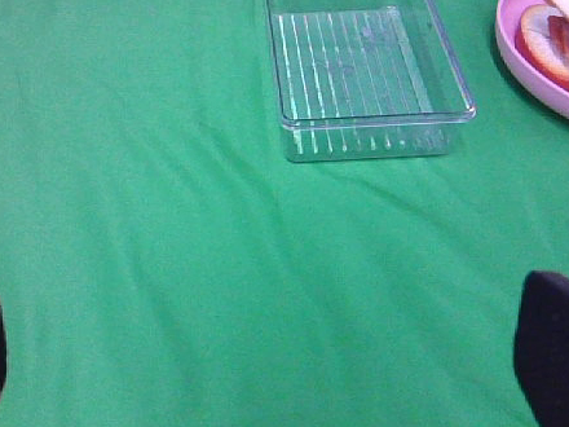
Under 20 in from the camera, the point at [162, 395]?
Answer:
Yes.
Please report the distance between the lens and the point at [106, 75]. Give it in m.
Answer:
I'd say 0.507 m.
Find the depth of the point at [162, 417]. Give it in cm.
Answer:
That's 36.0 cm.
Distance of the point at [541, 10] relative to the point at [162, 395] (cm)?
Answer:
It's about 43.2 cm.
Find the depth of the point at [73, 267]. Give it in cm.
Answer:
The camera is 40.8 cm from the point at [73, 267].
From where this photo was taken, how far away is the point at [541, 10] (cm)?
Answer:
I'd say 54.1 cm.
